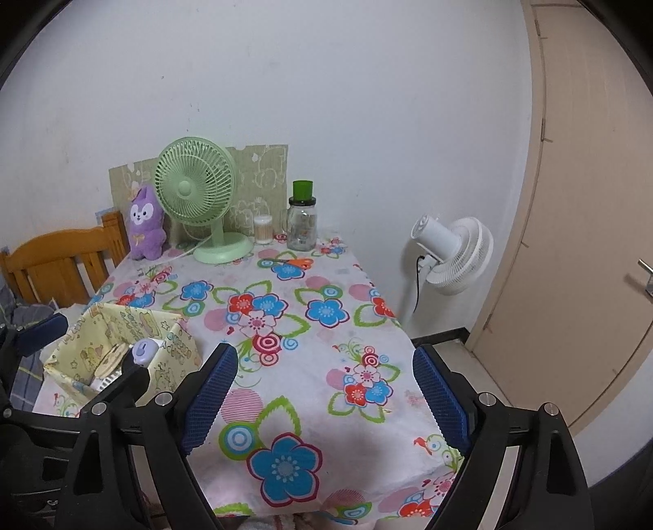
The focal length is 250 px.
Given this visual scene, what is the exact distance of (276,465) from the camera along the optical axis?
0.226 meters

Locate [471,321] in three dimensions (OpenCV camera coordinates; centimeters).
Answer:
(87.6, 25.4, 129.4)

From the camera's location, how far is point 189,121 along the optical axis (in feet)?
1.781

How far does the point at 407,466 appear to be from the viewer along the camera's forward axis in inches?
8.89

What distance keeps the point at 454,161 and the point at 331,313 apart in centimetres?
75.6

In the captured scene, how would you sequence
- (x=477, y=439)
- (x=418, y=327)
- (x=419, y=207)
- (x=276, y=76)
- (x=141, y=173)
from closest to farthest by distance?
(x=477, y=439) < (x=276, y=76) < (x=141, y=173) < (x=419, y=207) < (x=418, y=327)

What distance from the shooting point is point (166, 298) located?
0.473 m

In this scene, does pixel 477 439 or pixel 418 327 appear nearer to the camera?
pixel 477 439

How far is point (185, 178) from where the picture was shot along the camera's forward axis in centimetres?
45.1

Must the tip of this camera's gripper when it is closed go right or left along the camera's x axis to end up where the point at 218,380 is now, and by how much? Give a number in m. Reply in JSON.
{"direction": "left", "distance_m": 0.045}

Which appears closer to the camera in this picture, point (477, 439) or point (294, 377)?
point (477, 439)

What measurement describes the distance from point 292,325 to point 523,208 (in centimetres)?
115.2

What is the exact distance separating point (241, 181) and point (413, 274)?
762mm

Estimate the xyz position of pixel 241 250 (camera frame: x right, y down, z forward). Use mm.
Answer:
(-225, -77, 652)

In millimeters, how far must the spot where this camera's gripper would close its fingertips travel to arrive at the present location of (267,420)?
219

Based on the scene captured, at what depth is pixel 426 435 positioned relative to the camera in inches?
10.23

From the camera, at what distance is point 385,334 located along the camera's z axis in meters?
0.425

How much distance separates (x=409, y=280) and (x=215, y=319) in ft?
2.707

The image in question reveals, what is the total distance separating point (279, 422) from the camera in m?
0.277

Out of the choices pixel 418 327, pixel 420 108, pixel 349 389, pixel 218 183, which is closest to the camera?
pixel 349 389

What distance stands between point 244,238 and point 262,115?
1.202 feet

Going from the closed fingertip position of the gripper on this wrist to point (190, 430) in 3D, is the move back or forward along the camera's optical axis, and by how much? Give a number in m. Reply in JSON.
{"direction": "back", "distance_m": 0.066}

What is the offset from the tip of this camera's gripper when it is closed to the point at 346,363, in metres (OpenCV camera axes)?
(0.033, 0.093, 0.239)

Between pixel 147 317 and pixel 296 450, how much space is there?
0.882ft

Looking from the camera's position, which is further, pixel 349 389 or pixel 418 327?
pixel 418 327

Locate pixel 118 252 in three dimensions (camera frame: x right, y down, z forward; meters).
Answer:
(-0.688, -0.090, 0.628)

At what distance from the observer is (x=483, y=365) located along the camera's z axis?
3.939 ft
